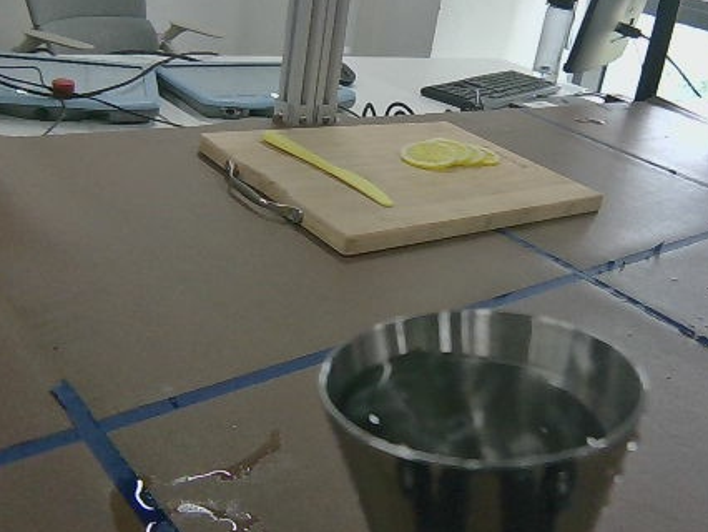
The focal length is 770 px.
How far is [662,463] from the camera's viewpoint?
1.366 feet

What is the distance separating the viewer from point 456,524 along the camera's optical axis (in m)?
0.187

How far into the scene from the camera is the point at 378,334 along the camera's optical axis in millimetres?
229

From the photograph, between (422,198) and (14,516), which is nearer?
(14,516)

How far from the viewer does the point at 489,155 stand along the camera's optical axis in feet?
2.675

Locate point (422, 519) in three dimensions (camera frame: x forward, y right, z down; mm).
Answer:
(191, 17, 62)

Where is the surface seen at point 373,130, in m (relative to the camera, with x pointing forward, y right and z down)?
(0.840, 0.021, -0.148)

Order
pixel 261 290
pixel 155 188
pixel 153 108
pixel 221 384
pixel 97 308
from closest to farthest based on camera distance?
1. pixel 221 384
2. pixel 97 308
3. pixel 261 290
4. pixel 155 188
5. pixel 153 108

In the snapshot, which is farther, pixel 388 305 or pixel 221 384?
pixel 388 305

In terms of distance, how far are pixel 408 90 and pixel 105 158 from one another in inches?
37.78

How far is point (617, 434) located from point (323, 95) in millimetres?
705

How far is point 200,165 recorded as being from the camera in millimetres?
710

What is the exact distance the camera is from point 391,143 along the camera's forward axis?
31.72 inches

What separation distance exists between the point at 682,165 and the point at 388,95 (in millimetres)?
653

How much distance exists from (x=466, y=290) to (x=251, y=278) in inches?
6.14

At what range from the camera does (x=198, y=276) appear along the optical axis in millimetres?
526

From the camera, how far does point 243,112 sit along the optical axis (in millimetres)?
1192

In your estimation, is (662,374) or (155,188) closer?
(662,374)

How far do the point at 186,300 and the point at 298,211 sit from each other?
0.147m

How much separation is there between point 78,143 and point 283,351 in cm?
36.5

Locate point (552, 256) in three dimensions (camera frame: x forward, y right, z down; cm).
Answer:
(64.8, 16.9, -0.8)

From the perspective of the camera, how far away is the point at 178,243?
22.21 inches

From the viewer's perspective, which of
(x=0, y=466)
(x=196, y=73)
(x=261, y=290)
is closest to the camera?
(x=0, y=466)
